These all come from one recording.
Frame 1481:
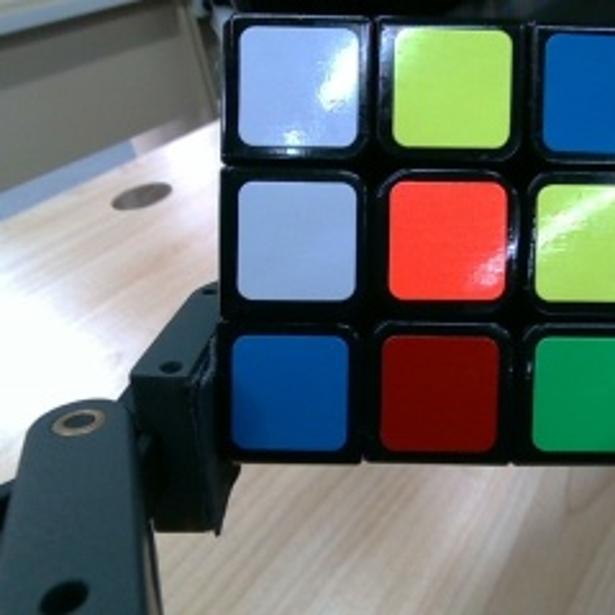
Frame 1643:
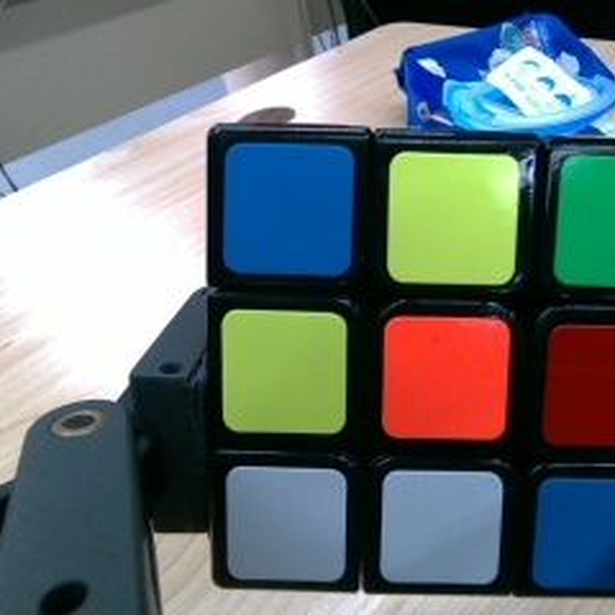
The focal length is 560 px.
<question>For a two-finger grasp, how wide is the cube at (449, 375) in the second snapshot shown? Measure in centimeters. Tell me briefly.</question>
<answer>The cube at (449, 375) in the second snapshot shown: about 1.6 centimetres.</answer>
